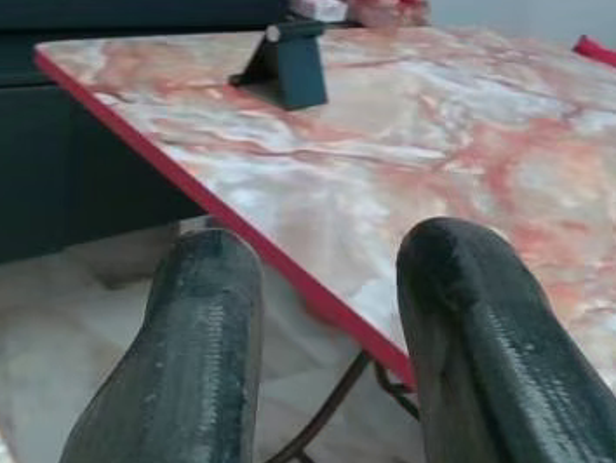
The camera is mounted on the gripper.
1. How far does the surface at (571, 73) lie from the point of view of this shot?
About 100.6 centimetres
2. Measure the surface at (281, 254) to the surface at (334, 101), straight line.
About 30.3 centimetres
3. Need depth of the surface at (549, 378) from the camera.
About 6.7 centimetres
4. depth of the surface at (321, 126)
About 65.6 centimetres
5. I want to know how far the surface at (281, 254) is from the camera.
About 45.8 centimetres
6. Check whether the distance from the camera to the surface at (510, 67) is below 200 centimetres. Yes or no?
Yes
